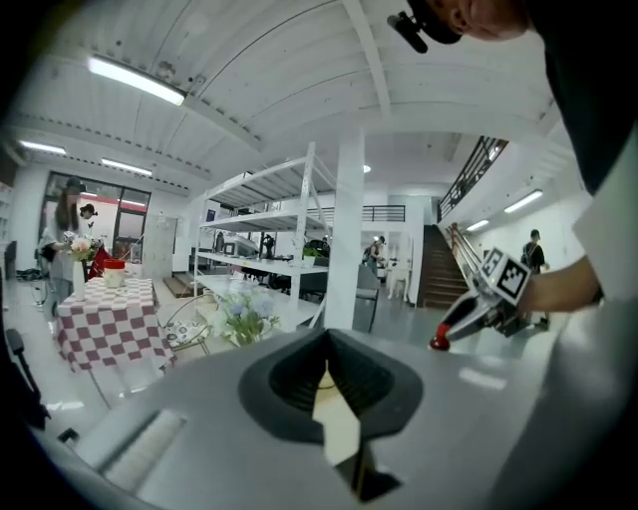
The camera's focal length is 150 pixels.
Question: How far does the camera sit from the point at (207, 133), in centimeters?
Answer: approximately 167.5 cm

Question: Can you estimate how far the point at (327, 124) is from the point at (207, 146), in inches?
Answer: approximately 86.7 in

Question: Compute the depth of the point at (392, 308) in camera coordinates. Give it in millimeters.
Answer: approximately 2629 mm

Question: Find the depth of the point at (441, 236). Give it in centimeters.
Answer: approximately 492.7 cm

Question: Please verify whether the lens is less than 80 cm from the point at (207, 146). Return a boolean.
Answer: false

